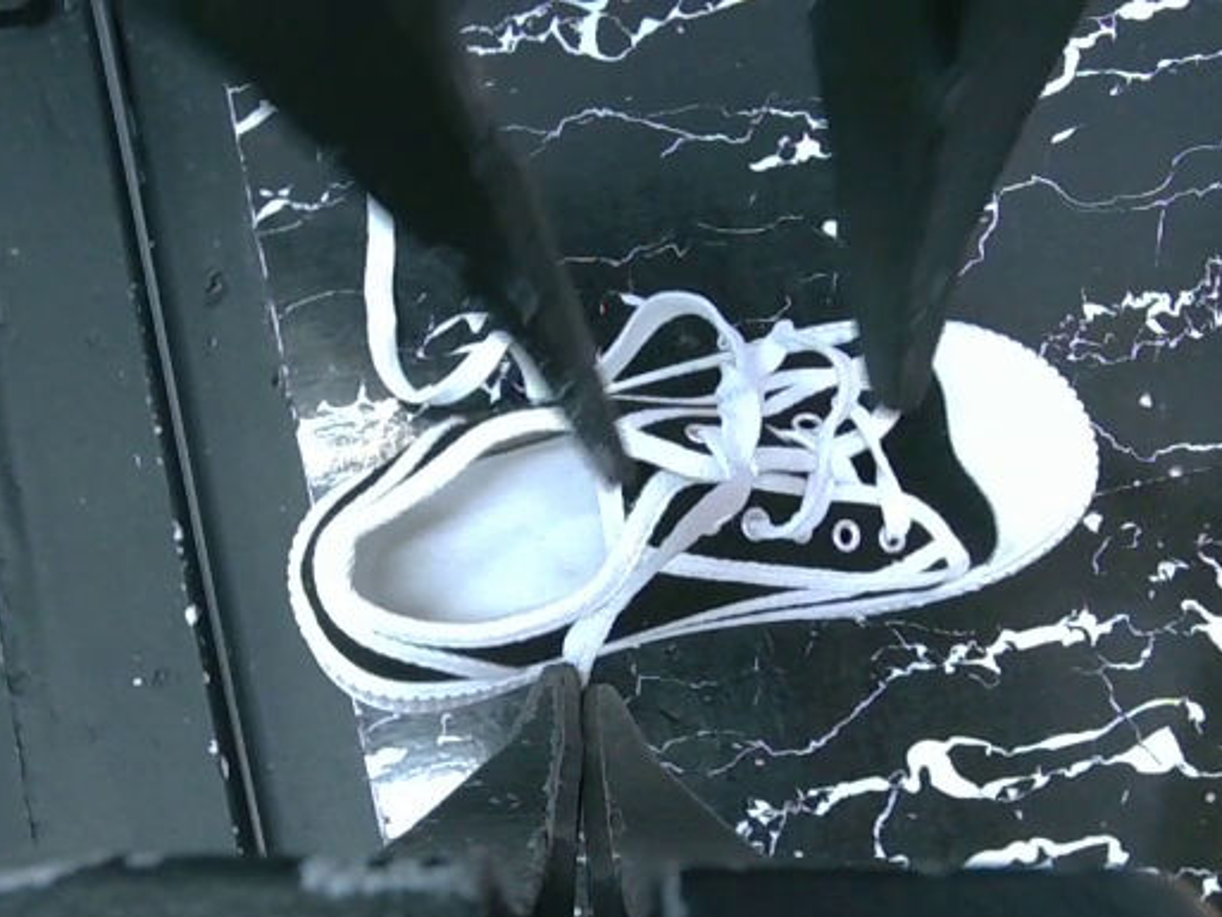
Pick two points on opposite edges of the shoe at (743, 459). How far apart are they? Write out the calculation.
Actual span ≈ 23.3 cm
Opposite edges: (291, 558), (1071, 389)
Apparent span = sqrt((1071 - 291)^2 + (558 - 389)^2) = 798 px
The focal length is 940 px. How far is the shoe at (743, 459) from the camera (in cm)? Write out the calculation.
Depth = focal length * actual span / apparent span = 940 * 23.3 / 798 = 27.4 cm
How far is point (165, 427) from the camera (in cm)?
31.2
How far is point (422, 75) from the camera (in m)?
0.089
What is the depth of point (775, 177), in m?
0.329
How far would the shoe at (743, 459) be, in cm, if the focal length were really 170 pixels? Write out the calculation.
Depth = focal length * actual span / apparent span = 170 * 23.3 / 798 = 5.0 cm
